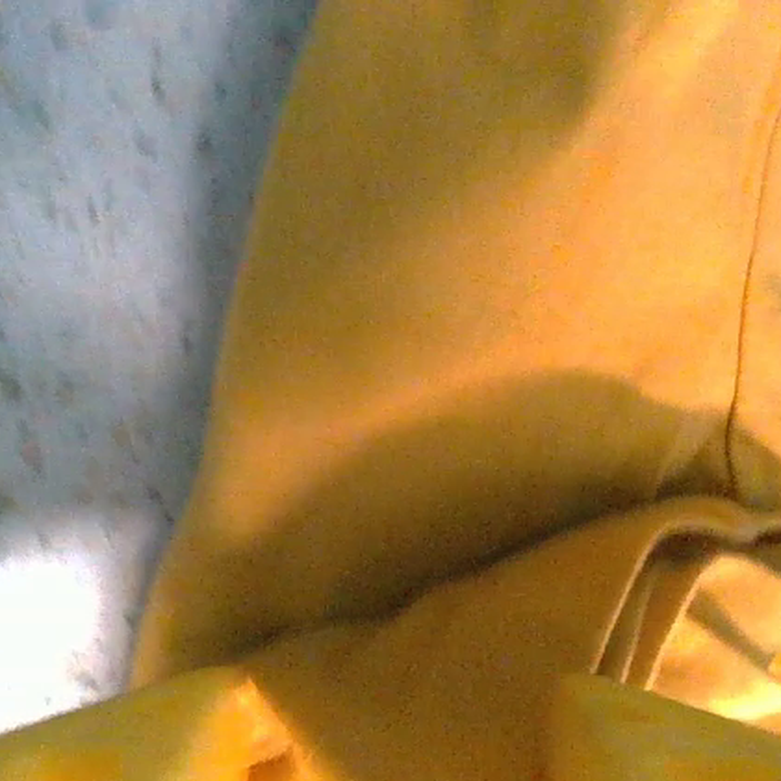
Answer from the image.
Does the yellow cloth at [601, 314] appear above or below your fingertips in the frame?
Above.

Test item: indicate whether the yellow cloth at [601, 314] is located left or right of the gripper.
Right.

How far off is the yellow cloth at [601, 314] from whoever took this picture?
0.122 m.

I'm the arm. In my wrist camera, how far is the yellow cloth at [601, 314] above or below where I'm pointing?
Up by 0.037 m.

